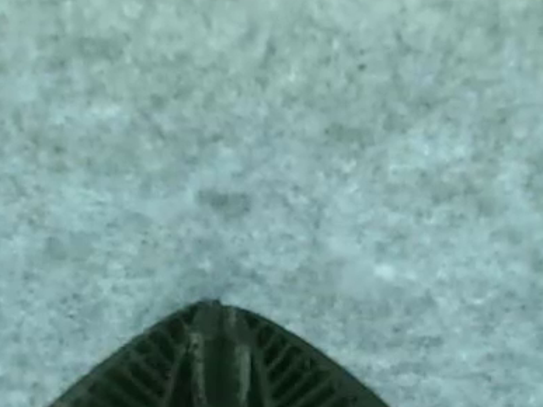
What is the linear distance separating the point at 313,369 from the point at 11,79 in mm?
74

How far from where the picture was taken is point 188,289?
117 millimetres

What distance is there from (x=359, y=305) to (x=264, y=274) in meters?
0.018

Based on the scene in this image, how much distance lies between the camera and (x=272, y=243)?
11.6 centimetres

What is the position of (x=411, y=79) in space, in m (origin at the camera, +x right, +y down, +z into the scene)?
(0.025, -0.022, 0.113)

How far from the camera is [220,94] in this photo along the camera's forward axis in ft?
0.375

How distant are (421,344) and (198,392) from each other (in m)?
0.042

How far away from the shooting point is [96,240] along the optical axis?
0.117 meters

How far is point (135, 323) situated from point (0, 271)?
0.088ft

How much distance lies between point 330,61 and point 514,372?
6.6cm

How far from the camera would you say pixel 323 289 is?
0.383ft

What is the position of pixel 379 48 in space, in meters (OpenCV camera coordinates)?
(0.019, -0.028, 0.113)

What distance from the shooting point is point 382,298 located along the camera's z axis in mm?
116

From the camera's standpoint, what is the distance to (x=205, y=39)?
0.374 ft

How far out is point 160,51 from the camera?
0.114m

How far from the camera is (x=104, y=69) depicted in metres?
0.115

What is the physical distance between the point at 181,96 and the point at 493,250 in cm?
6.3

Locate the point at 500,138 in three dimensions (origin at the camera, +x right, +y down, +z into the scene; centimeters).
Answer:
(4.1, -1.2, 11.4)
